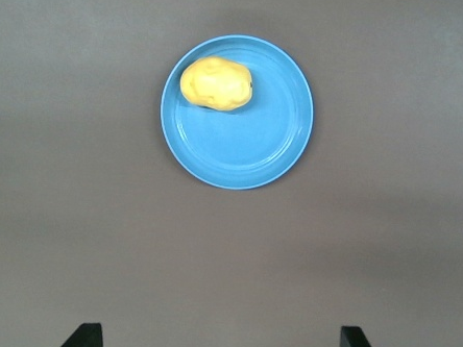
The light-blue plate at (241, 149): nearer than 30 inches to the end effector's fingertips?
Yes
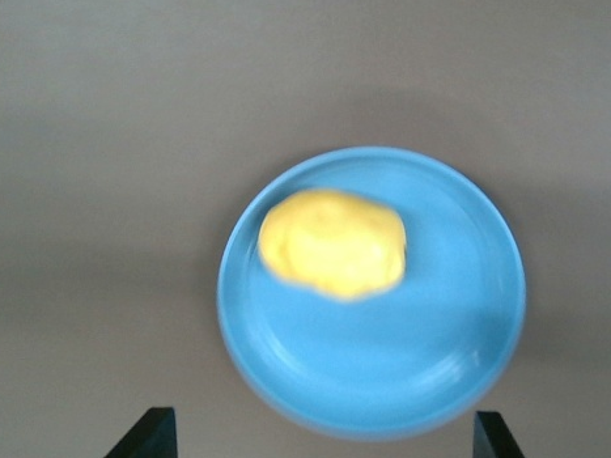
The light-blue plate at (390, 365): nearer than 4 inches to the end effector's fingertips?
No
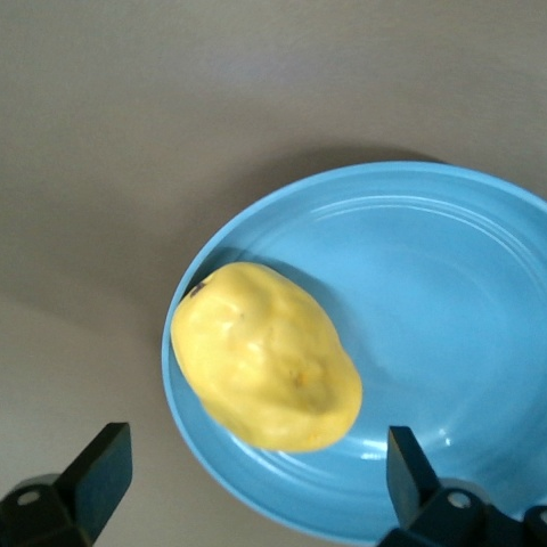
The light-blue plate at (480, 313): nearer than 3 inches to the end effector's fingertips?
No
